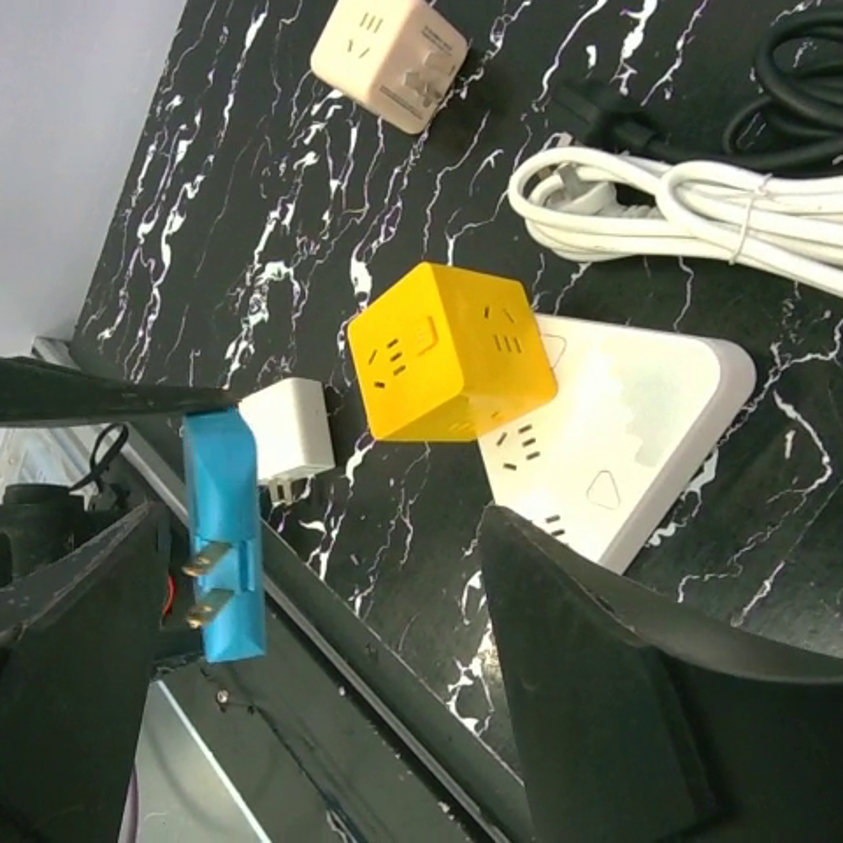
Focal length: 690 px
If the wrist camera were aimed at the yellow cube @ (450,352), which way should it pan to aim at the blue plug @ (218,446), left or right? -> left
If x were measured leftward from the right edge, which of the white plug @ (285,413) and the image centre would have the higher x, the object or the centre? -> the object
Using a heat-style depth colormap where near is light and far is dark, would the blue plug @ (218,446) or the white plug @ (285,413) be the darker patch? Answer the white plug @ (285,413) or the blue plug @ (218,446). -> the white plug
Suppose a robot must pull the blue plug @ (218,446), not push it, so it lines up with the image centre. Which side of the blue plug @ (218,446) should the gripper hold, left or right? -> right
Pushing the white plug @ (285,413) in a straight line until it touches the yellow cube @ (450,352): which way does the white plug @ (285,413) travel in the camera's view, right or left? -> right
